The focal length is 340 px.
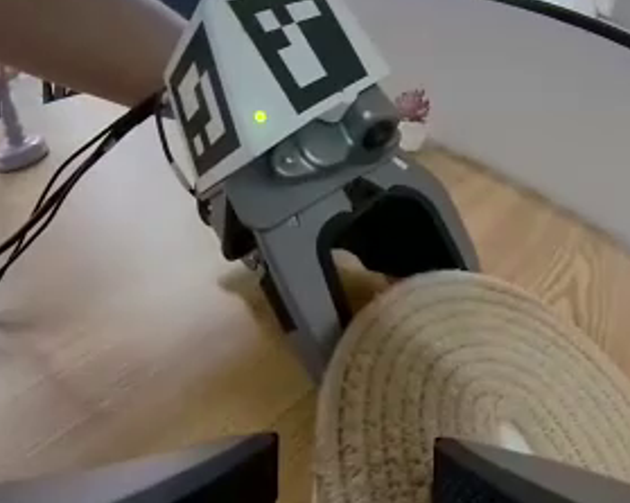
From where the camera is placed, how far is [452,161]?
0.493 meters

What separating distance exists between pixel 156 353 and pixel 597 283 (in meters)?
0.428

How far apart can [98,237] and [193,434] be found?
235 millimetres

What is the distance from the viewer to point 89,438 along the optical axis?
17.5 cm

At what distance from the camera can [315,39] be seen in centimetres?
13.4

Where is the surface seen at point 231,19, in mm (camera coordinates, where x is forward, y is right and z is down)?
(116, -33, -87)

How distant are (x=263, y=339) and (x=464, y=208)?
0.938 ft

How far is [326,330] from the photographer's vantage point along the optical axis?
0.147 metres

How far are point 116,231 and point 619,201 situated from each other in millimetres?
631

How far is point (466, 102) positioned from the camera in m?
0.487

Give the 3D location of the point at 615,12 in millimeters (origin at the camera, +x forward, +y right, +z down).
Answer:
(3894, 4905, -4276)

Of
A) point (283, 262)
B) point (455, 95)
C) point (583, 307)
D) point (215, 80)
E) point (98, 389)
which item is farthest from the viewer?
point (455, 95)

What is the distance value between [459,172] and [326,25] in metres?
0.388

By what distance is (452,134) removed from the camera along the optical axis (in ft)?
1.727

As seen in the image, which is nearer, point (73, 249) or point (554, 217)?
point (73, 249)

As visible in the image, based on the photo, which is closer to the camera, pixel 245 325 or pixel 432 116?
pixel 245 325

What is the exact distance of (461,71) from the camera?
47.3cm

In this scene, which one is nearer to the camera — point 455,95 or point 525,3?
point 525,3

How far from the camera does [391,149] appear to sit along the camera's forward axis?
17.9 cm

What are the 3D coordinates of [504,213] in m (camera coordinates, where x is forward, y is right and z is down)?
(0.392, 0.238, -0.052)

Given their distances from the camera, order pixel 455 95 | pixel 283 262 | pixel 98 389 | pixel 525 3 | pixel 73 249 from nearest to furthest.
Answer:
1. pixel 283 262
2. pixel 98 389
3. pixel 73 249
4. pixel 525 3
5. pixel 455 95

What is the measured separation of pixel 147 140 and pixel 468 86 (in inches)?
19.70

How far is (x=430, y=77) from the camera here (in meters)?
0.513
